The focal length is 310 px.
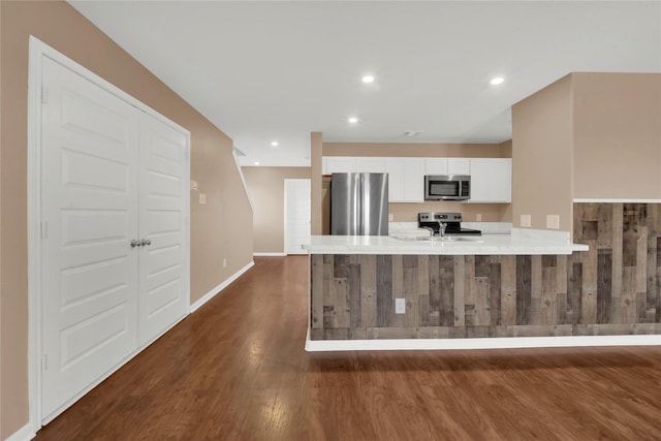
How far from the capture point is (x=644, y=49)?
235 cm

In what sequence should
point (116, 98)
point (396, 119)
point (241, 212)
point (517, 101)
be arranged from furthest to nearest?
1. point (241, 212)
2. point (396, 119)
3. point (517, 101)
4. point (116, 98)

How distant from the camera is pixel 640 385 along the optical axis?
212 cm

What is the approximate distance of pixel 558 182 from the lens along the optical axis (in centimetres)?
285

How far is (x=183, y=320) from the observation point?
338cm

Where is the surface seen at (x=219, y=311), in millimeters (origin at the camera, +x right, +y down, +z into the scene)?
(-1321, 1081, 3695)

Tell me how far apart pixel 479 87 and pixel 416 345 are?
2.51 metres

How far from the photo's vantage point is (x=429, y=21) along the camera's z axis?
2.02m

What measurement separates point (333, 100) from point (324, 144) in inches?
77.9

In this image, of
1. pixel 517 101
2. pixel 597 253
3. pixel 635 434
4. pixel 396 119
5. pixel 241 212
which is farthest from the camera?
pixel 241 212

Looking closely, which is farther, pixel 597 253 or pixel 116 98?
pixel 597 253

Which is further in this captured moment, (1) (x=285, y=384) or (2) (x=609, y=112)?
(2) (x=609, y=112)

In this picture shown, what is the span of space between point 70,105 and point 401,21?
212 cm

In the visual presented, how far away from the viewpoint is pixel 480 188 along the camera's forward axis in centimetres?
487

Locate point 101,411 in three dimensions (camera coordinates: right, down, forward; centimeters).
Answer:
(-135, 113, 184)

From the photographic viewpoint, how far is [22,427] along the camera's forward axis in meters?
1.58

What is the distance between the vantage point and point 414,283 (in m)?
2.71

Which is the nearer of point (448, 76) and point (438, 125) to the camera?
point (448, 76)

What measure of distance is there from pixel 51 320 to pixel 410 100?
3.49m

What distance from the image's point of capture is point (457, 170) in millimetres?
4867

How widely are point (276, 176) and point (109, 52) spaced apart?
19.7ft

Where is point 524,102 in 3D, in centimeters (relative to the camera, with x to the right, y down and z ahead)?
(208, -126, 333)

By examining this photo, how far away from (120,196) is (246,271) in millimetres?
4100
